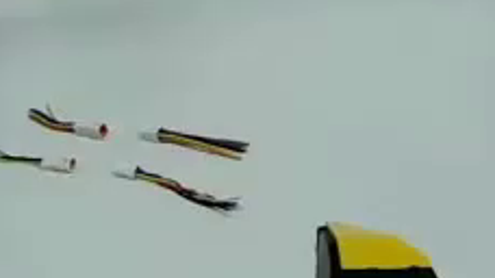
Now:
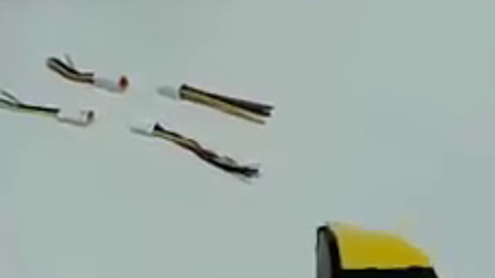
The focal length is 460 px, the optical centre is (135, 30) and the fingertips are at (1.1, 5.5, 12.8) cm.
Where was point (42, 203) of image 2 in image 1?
[31, 246]
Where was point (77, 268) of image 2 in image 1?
out of view
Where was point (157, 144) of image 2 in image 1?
[139, 186]
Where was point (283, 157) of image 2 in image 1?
[261, 189]
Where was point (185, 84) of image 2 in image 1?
[163, 127]
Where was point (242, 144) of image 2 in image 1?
[220, 180]
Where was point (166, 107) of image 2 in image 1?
[145, 150]
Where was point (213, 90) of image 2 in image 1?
[190, 131]
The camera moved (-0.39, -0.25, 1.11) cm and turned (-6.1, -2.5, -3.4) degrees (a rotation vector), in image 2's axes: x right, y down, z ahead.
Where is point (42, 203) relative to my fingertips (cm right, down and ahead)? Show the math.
In image 1: (31, 246)
Lens distortion: too large to triangulate
Estimated depth ≈ 25.8 cm
Right of the camera ≈ -5.6 cm
Down from the camera ≈ 10.3 cm
Offset = (right, down, depth) − fingertips = (-5.6, 10.3, 25.8) − (1.1, 5.5, 12.8) = (-6.7, 4.8, 13.0) cm
Would closing now pinch that exact spot? no
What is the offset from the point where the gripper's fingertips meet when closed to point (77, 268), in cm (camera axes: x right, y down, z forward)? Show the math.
In image 1: out of view, so can't triangulate
Estimated depth ≈ 21.3 cm
Right of the camera ≈ -3.0 cm
Down from the camera ≈ 12.2 cm
Offset = (right, down, depth) − fingertips = (-3.0, 12.2, 21.3) − (1.1, 5.5, 12.8) = (-4.1, 6.7, 8.5) cm
Would closing now pinch that exact spot? no
